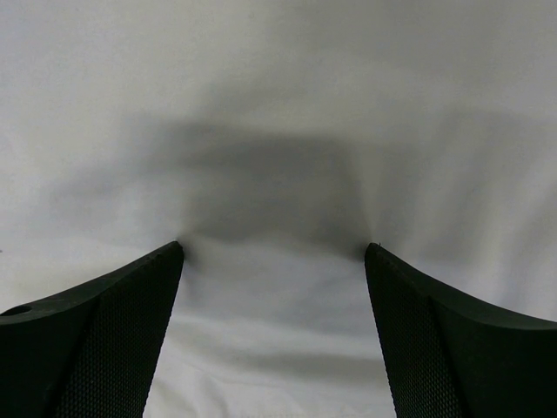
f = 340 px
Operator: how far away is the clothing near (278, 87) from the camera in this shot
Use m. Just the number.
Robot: 0.116
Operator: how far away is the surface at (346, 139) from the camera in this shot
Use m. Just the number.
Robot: 0.125
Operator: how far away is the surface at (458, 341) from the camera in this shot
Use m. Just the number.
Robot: 0.069
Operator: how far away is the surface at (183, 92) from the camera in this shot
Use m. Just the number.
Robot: 0.116
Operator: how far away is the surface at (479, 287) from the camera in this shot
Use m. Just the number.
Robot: 0.158
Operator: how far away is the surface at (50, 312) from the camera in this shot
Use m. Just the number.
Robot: 0.075
